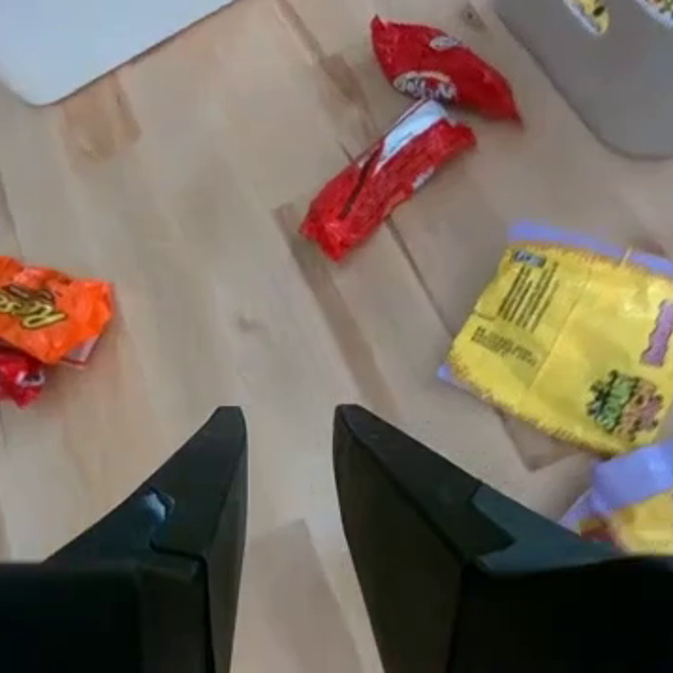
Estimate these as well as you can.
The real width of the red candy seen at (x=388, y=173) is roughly 2.6 cm.
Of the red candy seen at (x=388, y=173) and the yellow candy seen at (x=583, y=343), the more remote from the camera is the red candy.
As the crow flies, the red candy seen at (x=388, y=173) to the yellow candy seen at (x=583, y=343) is 10.4 cm.
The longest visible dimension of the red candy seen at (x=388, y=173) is 7.8 cm.
